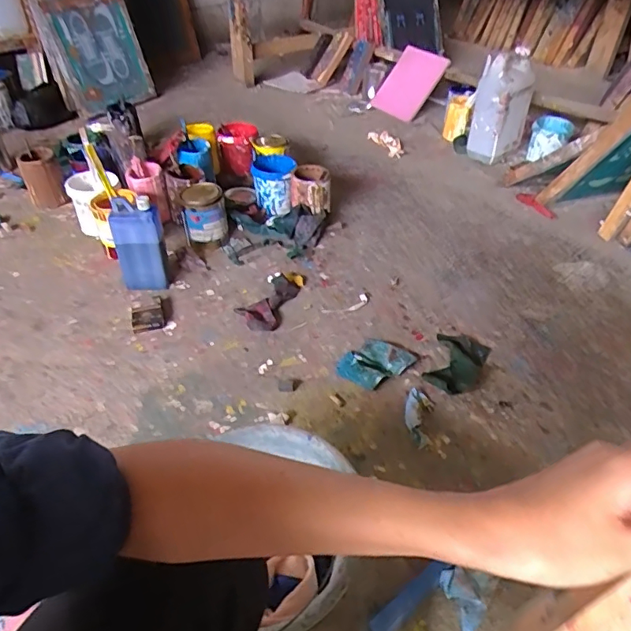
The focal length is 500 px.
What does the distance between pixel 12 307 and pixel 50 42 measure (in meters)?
1.33

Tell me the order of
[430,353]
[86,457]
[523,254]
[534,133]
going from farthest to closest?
[534,133], [523,254], [430,353], [86,457]

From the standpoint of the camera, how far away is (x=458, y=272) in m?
1.20

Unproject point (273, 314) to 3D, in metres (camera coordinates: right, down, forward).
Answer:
(-0.091, -0.003, 1.078)

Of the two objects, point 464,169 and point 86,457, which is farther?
point 464,169

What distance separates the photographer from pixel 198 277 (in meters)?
1.19

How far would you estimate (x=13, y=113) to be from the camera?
1778 mm

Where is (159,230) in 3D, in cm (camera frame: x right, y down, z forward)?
(-33.6, -18.3, 107.8)

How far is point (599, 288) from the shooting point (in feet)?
3.80

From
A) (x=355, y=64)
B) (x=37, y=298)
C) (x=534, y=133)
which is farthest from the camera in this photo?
(x=355, y=64)

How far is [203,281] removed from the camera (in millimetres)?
1169

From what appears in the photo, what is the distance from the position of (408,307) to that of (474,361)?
208 millimetres

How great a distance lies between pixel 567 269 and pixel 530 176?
0.39 meters

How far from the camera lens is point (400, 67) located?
84.67 inches

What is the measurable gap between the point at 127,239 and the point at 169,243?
0.24 metres

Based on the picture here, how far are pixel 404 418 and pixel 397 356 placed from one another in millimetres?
150

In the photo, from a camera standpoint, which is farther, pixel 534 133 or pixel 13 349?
pixel 534 133

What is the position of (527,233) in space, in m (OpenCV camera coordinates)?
(0.571, -0.220, 1.346)

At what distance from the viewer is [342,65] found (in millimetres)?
2313

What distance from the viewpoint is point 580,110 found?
173.7cm

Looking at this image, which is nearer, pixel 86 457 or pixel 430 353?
pixel 86 457

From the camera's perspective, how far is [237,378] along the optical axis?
3.084ft

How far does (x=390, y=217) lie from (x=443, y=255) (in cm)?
23.0
